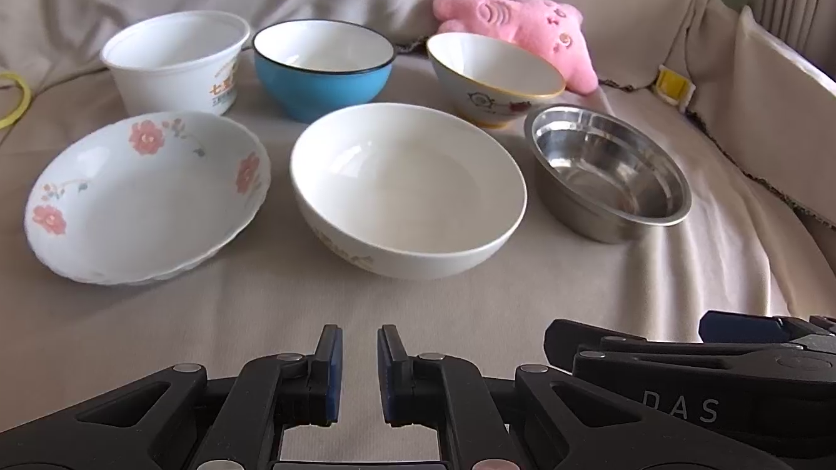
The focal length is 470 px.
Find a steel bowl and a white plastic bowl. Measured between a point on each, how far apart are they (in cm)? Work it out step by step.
Steel bowl: at (607, 180), depth ~ 43.2 cm
White plastic bowl: at (409, 192), depth ~ 36.1 cm
Gap in the image plane ~ 21.7 cm
Depth gap = 43.2 - 36.1 = 7.1 cm
Total distance = sqrt(gap in the image plane**2 + depth gap**2) = sqrt(21.7**2 + 7.1**2) = 22.8 cm
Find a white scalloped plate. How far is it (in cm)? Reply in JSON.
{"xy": [149, 195], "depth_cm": 34.7}
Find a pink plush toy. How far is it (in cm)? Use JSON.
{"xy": [544, 28], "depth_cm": 56.3}
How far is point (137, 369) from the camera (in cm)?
24.6
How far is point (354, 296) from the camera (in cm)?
30.5
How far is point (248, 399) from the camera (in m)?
0.081
